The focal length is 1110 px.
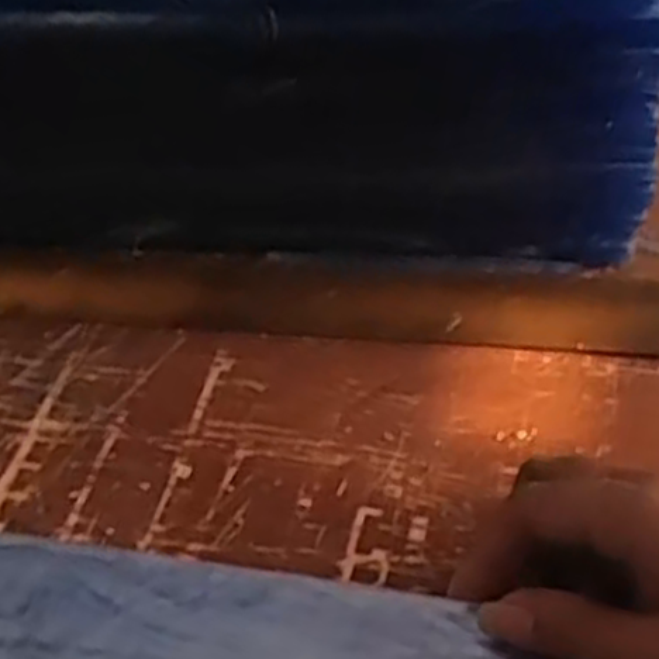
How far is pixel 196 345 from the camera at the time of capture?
21.12 inches

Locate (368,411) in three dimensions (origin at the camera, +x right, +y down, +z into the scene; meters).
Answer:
(0.017, 0.037, 0.493)

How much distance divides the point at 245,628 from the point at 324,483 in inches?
3.19

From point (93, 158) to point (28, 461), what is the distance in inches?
6.03

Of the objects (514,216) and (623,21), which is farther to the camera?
(514,216)

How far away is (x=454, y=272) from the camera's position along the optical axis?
55.0cm

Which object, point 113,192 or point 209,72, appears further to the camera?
point 113,192

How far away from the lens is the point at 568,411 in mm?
482

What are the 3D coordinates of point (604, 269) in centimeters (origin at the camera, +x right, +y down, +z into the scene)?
(13.6, -2.9, 54.4)

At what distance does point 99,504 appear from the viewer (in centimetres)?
47.1

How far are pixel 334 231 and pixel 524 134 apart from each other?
11.0 centimetres

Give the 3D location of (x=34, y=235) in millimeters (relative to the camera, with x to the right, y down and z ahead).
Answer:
(-155, -49, 598)

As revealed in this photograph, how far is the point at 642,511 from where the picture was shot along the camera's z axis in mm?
363

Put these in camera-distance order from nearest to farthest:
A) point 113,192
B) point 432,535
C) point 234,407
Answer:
1. point 432,535
2. point 234,407
3. point 113,192

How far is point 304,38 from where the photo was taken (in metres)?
0.487

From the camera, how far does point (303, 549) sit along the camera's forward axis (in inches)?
17.55

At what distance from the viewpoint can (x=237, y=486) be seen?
47.1cm

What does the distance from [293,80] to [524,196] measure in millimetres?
120

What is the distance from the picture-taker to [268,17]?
1.594ft

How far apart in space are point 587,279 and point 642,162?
6.4 cm

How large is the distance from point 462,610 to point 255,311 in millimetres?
203

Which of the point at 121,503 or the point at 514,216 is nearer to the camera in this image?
the point at 121,503

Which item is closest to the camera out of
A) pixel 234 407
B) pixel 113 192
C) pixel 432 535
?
pixel 432 535
